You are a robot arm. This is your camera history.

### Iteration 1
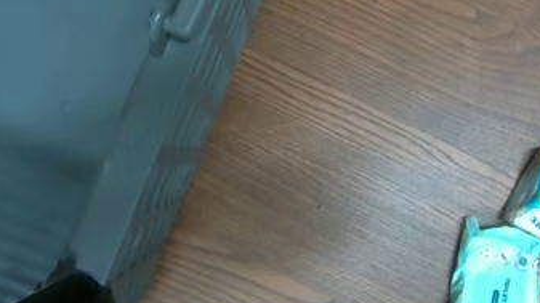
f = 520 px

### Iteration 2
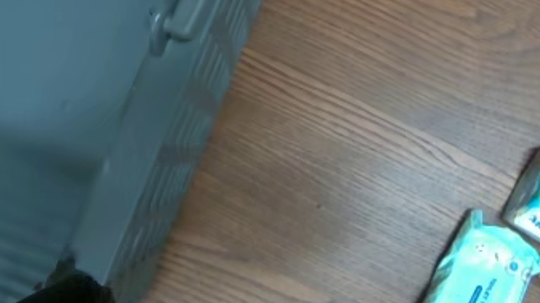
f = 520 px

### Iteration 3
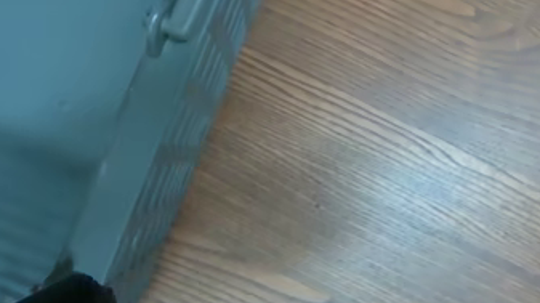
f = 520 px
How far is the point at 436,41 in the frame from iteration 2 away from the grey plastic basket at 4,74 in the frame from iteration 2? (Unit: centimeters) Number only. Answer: 36
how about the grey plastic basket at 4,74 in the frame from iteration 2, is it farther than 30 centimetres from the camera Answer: yes
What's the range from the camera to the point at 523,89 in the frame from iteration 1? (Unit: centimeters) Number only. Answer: 43
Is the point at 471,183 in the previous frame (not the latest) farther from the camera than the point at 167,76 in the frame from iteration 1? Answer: yes
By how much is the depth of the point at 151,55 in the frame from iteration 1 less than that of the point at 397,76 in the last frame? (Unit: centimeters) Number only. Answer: 25
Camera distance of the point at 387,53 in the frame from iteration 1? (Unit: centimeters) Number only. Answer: 45
